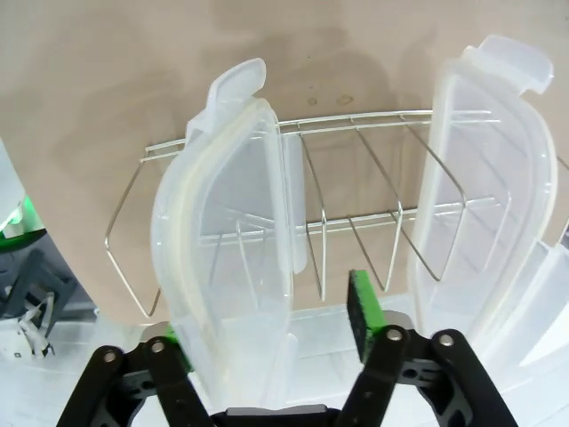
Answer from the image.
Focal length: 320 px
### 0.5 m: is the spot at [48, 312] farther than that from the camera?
Yes

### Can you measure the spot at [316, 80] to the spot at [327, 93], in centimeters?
1.2

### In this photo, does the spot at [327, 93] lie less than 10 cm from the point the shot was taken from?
No

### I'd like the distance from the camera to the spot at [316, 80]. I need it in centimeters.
20.3

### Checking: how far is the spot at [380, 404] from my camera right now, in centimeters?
7.1

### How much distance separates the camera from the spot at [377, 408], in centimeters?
7.0

